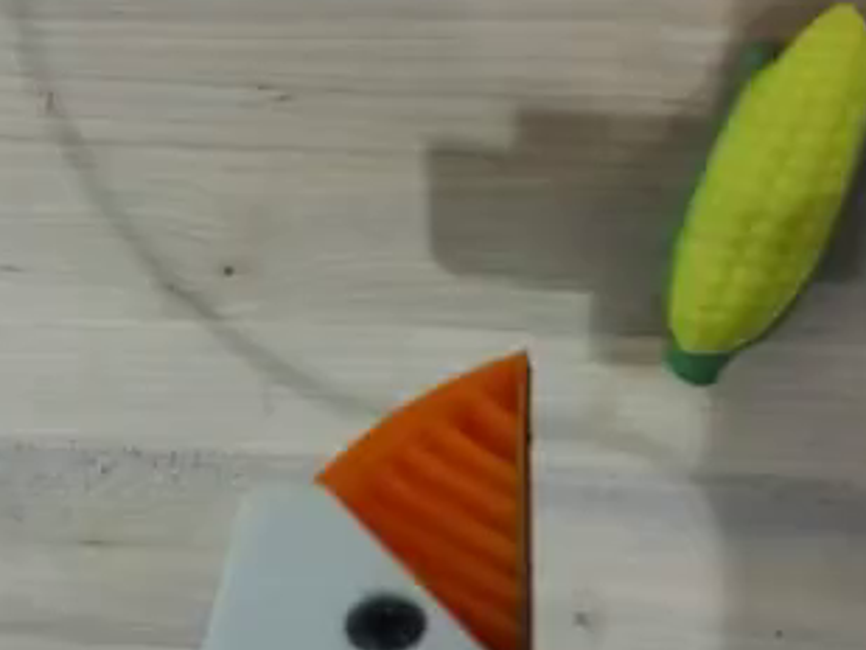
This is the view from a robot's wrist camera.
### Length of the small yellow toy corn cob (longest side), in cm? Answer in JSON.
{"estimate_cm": 9.2}

